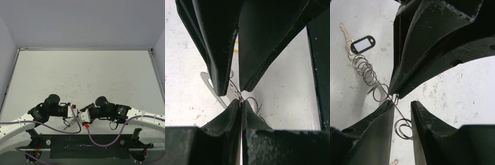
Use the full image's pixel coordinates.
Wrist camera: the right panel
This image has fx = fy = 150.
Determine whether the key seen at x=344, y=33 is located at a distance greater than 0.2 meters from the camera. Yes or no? Yes.
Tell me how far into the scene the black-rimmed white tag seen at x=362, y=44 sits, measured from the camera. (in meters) About 0.254 meters.
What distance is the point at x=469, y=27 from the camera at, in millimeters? 74 millimeters.
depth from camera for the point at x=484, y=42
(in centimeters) Estimated at 6.9 centimeters.
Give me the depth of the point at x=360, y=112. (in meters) Close to 0.248 meters.
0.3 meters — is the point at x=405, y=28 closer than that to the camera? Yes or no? Yes.
